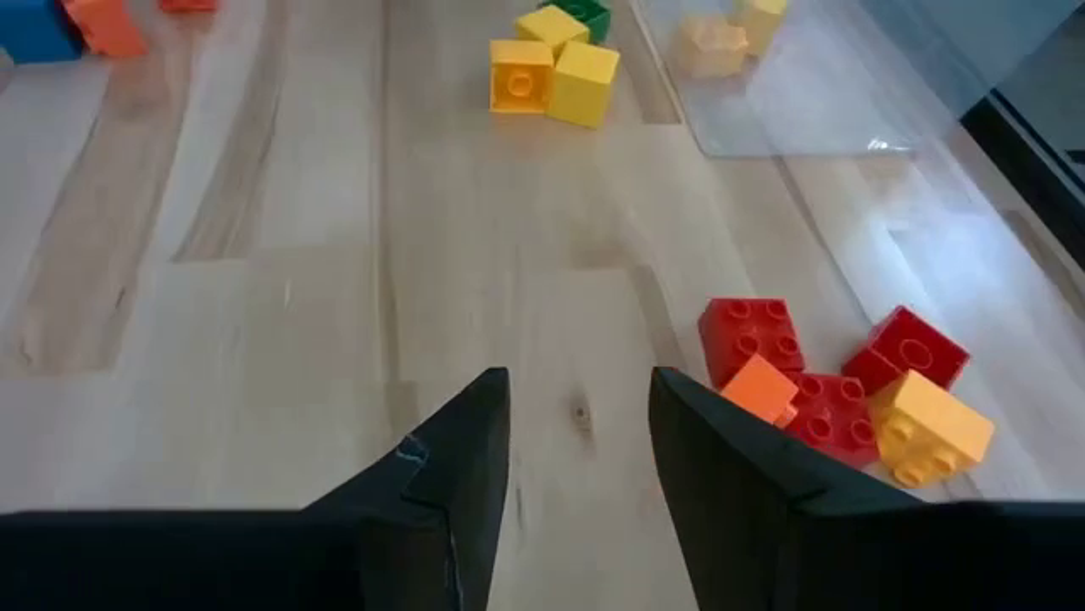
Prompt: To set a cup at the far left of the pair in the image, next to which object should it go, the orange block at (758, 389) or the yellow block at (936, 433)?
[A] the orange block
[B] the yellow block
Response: A

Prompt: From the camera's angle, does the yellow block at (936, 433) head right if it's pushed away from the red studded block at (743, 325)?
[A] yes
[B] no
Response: A

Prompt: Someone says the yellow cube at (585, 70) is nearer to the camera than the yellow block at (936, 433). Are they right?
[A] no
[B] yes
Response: A

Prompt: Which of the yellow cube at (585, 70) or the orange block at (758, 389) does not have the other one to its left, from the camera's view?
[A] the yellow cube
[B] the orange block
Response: A

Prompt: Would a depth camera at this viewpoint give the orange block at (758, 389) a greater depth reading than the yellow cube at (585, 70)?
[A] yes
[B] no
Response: B

